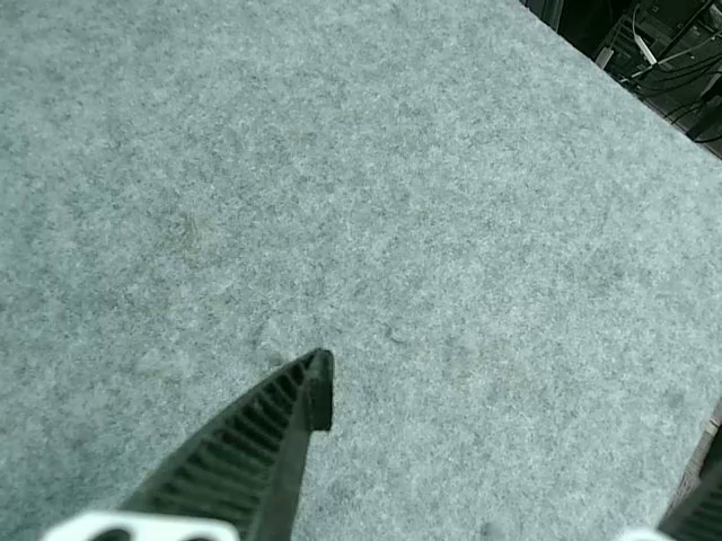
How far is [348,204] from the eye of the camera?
0.25 metres

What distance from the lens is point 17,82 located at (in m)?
0.23

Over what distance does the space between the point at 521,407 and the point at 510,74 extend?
201mm

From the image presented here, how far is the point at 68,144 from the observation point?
0.23m

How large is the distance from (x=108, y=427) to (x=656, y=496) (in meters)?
0.23

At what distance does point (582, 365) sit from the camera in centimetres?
23.6

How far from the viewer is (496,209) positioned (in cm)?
26.6

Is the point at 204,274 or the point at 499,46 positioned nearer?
the point at 204,274

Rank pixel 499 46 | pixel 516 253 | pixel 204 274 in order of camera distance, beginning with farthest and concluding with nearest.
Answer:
pixel 499 46
pixel 516 253
pixel 204 274

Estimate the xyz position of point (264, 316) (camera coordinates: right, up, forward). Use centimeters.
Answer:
(-4.7, -1.9, 21.7)

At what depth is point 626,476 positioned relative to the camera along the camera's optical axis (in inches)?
8.71

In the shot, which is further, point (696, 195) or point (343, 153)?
point (696, 195)

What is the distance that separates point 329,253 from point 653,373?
16.4 centimetres

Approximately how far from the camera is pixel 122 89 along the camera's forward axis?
246 millimetres

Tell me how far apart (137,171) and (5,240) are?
0.192 feet

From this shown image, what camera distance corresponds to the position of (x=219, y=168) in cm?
24.0

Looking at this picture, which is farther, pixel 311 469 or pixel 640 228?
pixel 640 228

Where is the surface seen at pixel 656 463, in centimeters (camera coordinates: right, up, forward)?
(12.5, -8.6, 22.6)

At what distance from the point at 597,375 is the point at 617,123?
0.17 m

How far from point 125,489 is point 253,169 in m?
0.14

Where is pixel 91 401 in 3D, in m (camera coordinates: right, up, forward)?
(-0.105, -0.049, 0.189)

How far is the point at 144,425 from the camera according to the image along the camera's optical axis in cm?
19.0

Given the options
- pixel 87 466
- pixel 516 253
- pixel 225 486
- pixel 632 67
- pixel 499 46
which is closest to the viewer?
pixel 225 486
